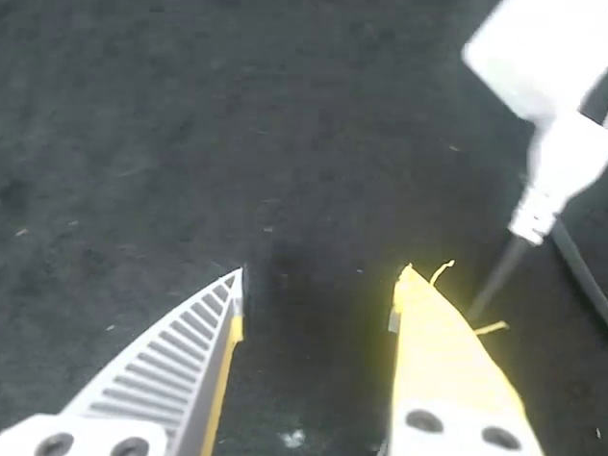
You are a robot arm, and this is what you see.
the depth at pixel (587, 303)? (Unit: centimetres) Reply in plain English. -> Pixel (587, 303) is at a depth of 15 cm.
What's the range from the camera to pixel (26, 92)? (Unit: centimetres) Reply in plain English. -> The distance between the lens and pixel (26, 92) is 13 cm.
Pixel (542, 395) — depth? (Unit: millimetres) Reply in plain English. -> From the viewpoint of this photo, pixel (542, 395) is 154 mm away.
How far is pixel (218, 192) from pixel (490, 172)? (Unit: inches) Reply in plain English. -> Between pixel (218, 192) and pixel (490, 172), the distance is 3 in.
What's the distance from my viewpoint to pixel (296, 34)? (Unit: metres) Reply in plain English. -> The range from the camera to pixel (296, 34) is 0.13 m.
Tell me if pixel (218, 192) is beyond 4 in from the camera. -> yes
